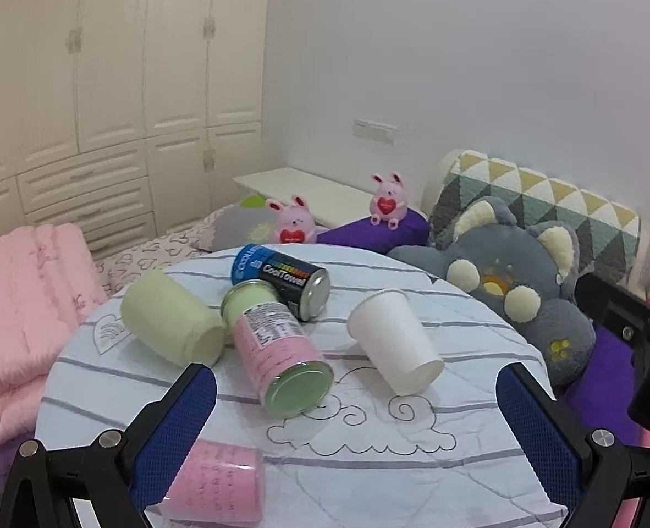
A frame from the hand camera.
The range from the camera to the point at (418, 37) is 1117 mm.
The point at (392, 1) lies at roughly 1122 mm from the camera.
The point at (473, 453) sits 235 mm from the camera.
